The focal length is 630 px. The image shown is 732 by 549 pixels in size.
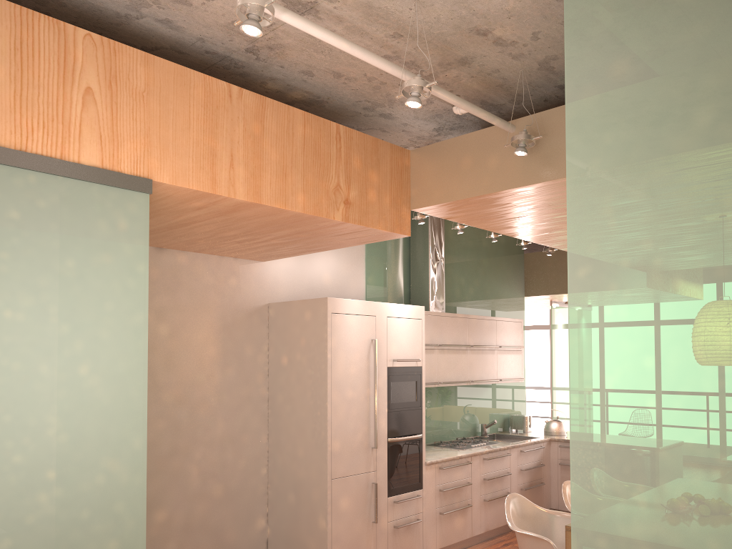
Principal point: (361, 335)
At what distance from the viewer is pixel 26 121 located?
8.10ft

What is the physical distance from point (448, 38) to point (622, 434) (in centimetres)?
211

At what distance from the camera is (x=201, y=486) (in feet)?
15.7

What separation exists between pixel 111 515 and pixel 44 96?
1.73 meters

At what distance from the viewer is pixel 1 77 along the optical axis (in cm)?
241

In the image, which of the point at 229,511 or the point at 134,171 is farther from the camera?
the point at 229,511

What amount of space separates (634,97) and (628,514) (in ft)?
4.61

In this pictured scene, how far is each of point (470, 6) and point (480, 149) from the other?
1056mm

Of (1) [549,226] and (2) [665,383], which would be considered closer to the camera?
(2) [665,383]

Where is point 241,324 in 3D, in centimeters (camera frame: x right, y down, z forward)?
(-97, -9, 507)

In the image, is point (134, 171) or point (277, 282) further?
point (277, 282)

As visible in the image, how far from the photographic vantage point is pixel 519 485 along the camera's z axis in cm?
673

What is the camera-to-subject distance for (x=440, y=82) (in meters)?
3.62

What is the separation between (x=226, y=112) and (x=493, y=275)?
204 inches

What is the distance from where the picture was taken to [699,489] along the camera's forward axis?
197cm

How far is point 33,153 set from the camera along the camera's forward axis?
2483mm

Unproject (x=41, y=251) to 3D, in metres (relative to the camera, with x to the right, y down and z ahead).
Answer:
(-1.27, -0.33, 2.49)

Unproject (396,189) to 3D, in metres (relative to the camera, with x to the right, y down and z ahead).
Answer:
(0.23, -0.94, 4.07)

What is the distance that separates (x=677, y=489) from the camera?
2012 millimetres

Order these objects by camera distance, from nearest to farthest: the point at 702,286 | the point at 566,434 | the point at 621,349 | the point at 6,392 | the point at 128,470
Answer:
the point at 702,286
the point at 621,349
the point at 6,392
the point at 128,470
the point at 566,434

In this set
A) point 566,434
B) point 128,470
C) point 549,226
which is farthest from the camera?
point 566,434

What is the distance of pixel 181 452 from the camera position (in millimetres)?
4664

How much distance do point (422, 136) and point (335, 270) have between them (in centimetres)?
172
